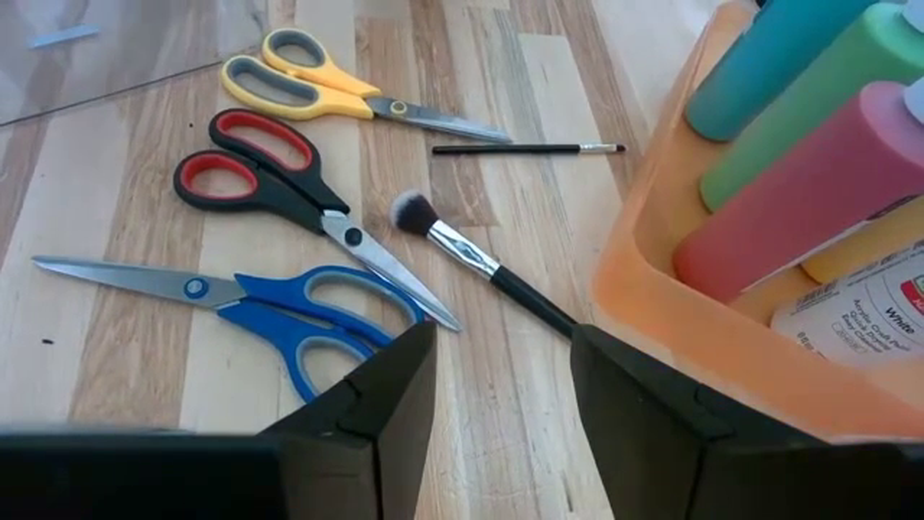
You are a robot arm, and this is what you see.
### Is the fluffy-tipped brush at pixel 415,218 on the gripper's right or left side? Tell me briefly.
Left.

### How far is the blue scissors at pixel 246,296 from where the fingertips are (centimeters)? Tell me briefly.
Looks like 18.1 centimeters.

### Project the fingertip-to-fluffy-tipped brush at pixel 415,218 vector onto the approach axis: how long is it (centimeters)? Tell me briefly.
The fluffy-tipped brush at pixel 415,218: 17.5 centimeters.

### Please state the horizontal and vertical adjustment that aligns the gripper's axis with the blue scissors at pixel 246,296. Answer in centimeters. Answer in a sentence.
Shift 12.3 centimeters left and 4.5 centimeters down.

